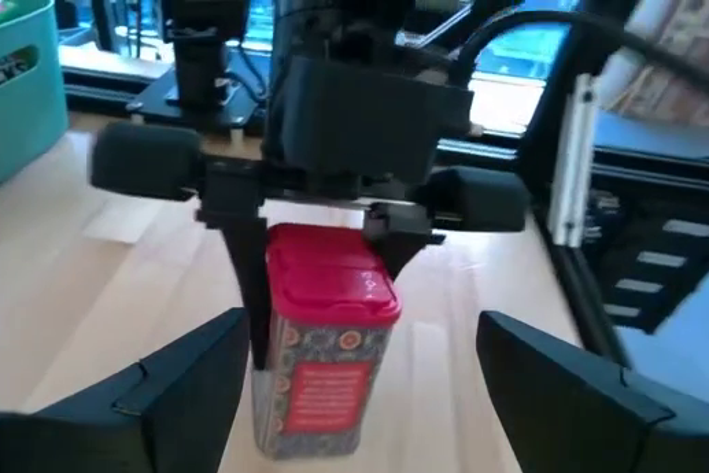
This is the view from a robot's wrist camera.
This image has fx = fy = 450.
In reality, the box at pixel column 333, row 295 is 0.042 m wide.
